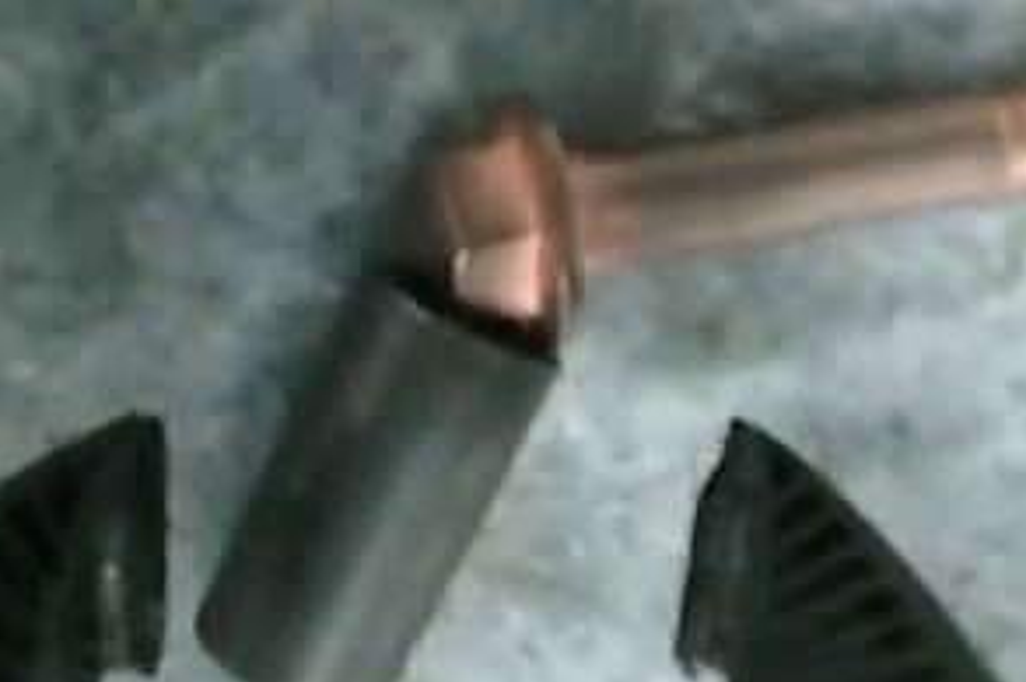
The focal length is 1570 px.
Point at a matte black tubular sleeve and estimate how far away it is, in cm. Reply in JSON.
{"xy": [414, 410], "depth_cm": 12.2}
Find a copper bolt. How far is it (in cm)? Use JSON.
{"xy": [534, 215], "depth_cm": 11.8}
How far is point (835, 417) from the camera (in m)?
0.14
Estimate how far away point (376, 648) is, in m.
0.13
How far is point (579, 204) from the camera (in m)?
0.12
